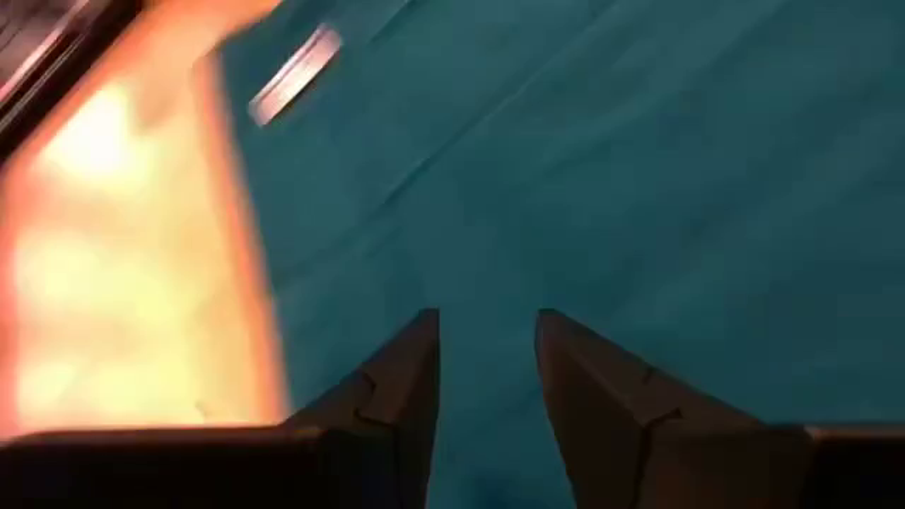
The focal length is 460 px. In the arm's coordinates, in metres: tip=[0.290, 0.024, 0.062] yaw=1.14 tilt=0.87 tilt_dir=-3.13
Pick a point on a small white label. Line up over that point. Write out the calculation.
Small white label: at (308, 58)
Going straight down, the gripper lands at: (572, 373)
Offset right in the image: about -0.161 m
Offset up in the image: about 0.228 m
Image right, in the arm's axes = (cos(yaw), sin(yaw)) = (cos(1.14), sin(1.14)) = (0.418, 0.909)
Image up, in the arm's axes = (-sin(yaw), cos(yaw)) = (-0.909, 0.418)
Move = offset right * image right + offset up * image up = -0.161 * (0.418, 0.909) + 0.228 * (-0.909, 0.418) = (-0.275, -0.051) m
New position = tip + move = (0.290, 0.024) + (-0.275, -0.051) = (0.015, -0.027) m
Distance to move = sqrt((-0.275)^2 + (-0.051)^2) = 0.280 m
Lined up before moving (within 0.02 m)? 0.280 >= 0.02, so no
